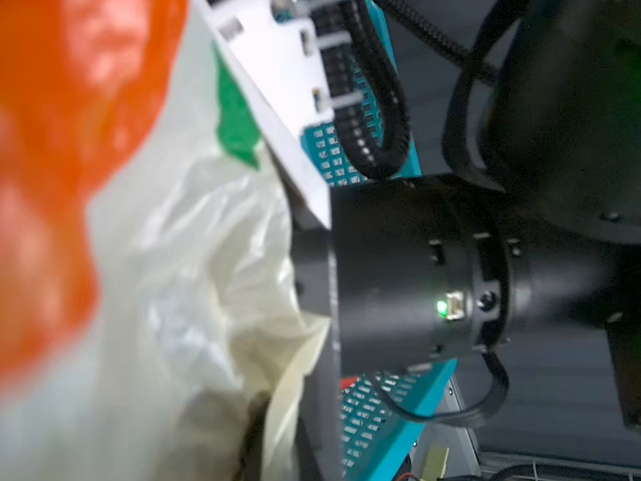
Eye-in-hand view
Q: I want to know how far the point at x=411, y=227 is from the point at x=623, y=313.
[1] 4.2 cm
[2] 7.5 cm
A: [2] 7.5 cm
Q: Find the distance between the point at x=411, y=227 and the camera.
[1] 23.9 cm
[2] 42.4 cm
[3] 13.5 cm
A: [3] 13.5 cm
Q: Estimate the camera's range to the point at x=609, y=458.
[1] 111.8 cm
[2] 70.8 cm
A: [2] 70.8 cm
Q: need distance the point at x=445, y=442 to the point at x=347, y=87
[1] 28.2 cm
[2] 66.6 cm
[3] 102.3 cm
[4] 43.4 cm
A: [2] 66.6 cm
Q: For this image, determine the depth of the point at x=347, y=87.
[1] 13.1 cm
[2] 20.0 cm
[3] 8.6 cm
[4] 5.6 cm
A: [1] 13.1 cm
